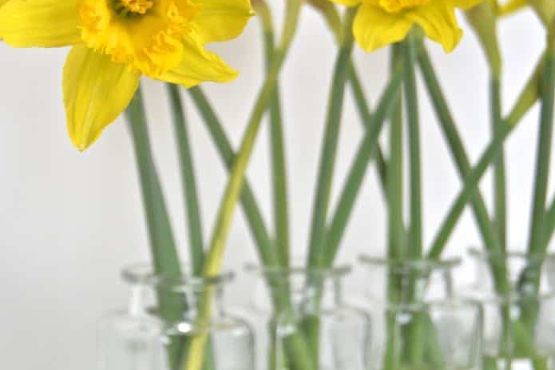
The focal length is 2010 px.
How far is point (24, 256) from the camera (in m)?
0.838
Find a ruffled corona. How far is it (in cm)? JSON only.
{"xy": [138, 11], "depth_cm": 62.6}
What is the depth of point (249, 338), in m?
0.710
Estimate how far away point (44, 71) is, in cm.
83.0
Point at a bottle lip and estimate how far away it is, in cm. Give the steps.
Pixel: (171, 279)
Opposite edges: (121, 274), (231, 281)
Size in the image = sqrt((231 - 121)^2 + (281 - 274)^2) = 110 px
Physical size ≈ 3.8 cm
Distance = focal length * physical size / size in the image = 2010 * 3.8 / 110 = 69.4 cm
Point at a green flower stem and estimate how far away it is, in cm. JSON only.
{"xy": [214, 263], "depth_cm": 71.0}
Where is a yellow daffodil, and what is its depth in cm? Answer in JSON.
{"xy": [128, 13], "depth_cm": 63.0}
